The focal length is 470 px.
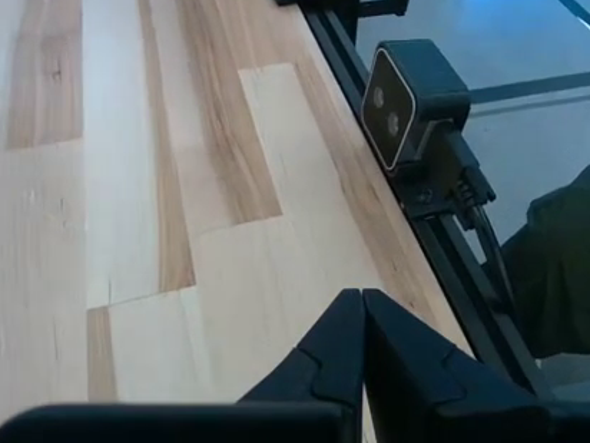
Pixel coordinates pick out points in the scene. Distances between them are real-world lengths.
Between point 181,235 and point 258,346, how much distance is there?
0.205 ft

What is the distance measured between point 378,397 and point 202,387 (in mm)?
99

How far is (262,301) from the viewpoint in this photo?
186 millimetres

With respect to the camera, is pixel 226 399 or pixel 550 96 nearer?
pixel 226 399

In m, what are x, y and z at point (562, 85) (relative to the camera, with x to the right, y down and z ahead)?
(0.908, -0.462, 1.528)

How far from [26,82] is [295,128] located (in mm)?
156

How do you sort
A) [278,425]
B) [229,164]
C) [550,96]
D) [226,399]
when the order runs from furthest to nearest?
[550,96], [229,164], [226,399], [278,425]

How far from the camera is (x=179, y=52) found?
0.938 ft

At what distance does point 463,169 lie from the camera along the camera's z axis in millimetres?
178

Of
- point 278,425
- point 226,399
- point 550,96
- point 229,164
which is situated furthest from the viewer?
point 550,96

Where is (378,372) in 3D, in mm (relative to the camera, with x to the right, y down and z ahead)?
(15, 27, 83)

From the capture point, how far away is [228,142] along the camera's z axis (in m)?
0.241

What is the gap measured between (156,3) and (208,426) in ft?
1.107

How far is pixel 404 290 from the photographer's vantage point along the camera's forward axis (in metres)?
0.188

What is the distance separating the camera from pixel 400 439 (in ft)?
0.235

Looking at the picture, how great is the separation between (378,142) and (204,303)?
10.7cm

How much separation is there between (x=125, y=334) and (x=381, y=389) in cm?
12.7

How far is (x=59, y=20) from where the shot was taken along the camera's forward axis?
30.7 centimetres

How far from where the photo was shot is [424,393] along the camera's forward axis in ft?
0.198

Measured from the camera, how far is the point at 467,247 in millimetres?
198

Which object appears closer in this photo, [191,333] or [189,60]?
[191,333]

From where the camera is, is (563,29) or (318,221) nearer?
(318,221)

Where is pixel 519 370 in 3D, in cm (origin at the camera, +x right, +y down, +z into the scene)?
(8.5, 5.6, 16.8)
